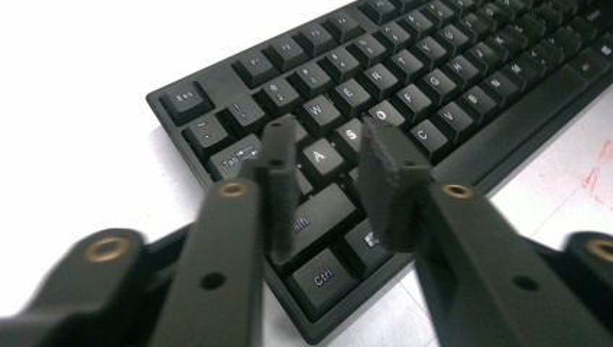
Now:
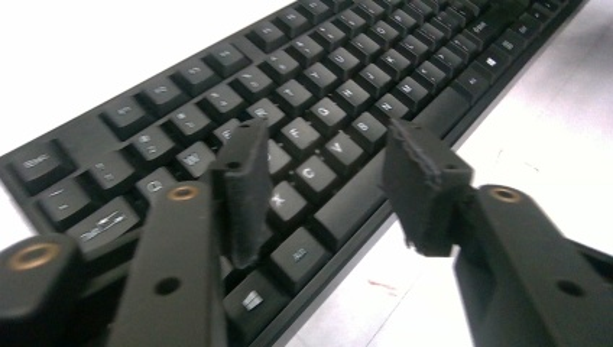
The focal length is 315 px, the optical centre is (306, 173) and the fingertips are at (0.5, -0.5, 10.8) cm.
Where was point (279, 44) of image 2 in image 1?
[391, 17]
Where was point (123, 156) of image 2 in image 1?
[254, 101]
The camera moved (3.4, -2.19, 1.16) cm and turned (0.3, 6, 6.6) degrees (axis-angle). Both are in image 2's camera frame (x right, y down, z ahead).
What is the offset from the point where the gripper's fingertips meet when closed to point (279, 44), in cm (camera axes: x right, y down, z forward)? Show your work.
Match in image 1: (391, 17)
Lens distortion: small
Corrected for the turn = (391, 17) rotated by (-0.3, -6, -6.6) degrees = (339, 15)
Parallax in x = 339 - 279 = 60 px
Pixels from centre = 339 - 306 = 33 px
Depth = (focal length * move right - pixels from centre * move ahead) / parallax = (315 * 3.4 - 33 * 1.16) / 60 = (1071 - 38.28) / 60 = 1032.72 / 60 = 17.2 cm
Right of the camera = (x - centre x) * depth / focal length = (279 - 306) * 17.2 / 315 = -1.5 cm
Down from the camera = (y - centre y) * depth / focal length = (44 - 173) * 17.2 / 315 = -7.0 cm
From the fingertips = (right, down, depth) - fingertips = (-1.5, -7.0, 17.2) - (0.5, -0.5, 10.8) = (-2.0, -6.5, 6.4) cm
Between the fingers? no
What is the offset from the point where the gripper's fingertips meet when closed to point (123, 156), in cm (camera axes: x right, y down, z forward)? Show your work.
Match in image 1: (254, 101)
Lens distortion: small
Corrected for the turn = (254, 101) rotated by (-0.3, -6, -6.6) degrees = (211, 110)
Parallax in x = 211 - 123 = 88 px
Pixels from centre = 211 - 306 = -95 px
Depth = (focal length * move right - pixels from centre * move ahead) / parallax = (315 * 3.4 - (-95) * 1.16) / 88 = (1071 - (-110.2)) / 88 = 1181.2 / 88 = 13.4 cm
Right of the camera = (x - centre x) * depth / focal length = (123 - 306) * 13.4 / 315 = -7.8 cm
Down from the camera = (y - centre y) * depth / focal length = (156 - 173) * 13.4 / 315 = -0.7 cm
From the fingertips = (right, down, depth) - fingertips = (-7.8, -0.7, 13.4) - (0.5, -0.5, 10.8) = (-8.3, -0.2, 2.6) cm
Between the fingers? no
